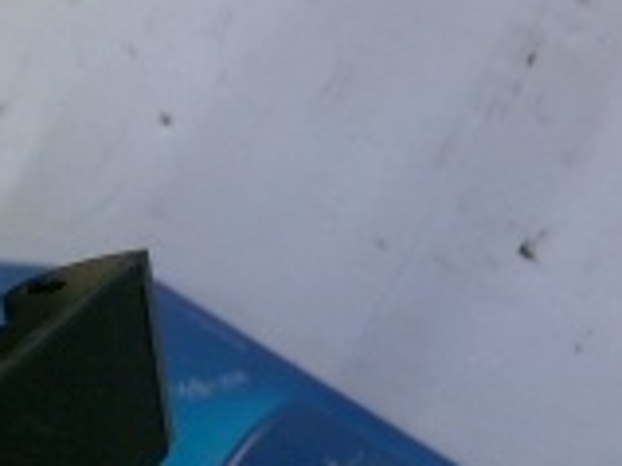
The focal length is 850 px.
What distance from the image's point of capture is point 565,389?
31.7 centimetres

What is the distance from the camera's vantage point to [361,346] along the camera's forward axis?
0.339 metres

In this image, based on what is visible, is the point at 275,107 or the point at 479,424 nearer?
the point at 479,424

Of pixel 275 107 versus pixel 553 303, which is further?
pixel 275 107

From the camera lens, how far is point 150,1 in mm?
371

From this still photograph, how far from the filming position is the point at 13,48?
0.385 metres

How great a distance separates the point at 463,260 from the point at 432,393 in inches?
2.12

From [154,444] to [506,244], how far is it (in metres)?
0.248

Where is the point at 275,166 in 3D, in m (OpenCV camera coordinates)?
(-0.012, -0.027, 0.353)

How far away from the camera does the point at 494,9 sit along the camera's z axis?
1.098 feet

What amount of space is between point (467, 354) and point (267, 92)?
0.435ft

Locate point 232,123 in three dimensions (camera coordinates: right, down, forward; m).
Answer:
(-0.029, -0.044, 0.359)

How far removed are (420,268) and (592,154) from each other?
81mm

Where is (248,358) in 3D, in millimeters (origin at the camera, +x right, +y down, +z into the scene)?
(-21, 45, 314)

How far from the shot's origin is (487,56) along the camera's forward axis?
13.16 inches

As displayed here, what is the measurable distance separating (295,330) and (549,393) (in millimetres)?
104

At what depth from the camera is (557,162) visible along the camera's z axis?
1.063ft

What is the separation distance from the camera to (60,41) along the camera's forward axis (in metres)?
0.380

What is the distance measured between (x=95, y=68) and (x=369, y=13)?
0.115 m

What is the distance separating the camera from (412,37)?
0.342m
